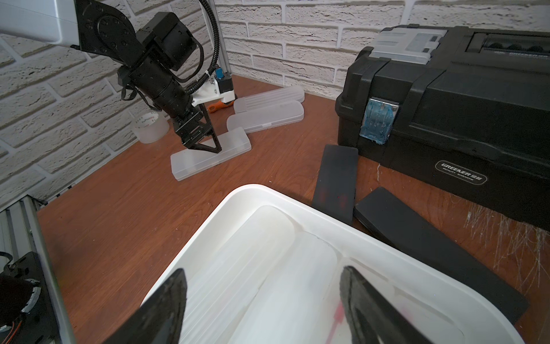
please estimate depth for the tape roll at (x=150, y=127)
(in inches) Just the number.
22.5
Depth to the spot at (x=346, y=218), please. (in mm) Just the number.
316
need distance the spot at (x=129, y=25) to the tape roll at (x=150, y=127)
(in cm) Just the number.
33.2
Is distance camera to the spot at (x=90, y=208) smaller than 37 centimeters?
no
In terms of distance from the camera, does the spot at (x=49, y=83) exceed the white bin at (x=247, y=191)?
yes
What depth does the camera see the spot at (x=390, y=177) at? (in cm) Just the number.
37.4
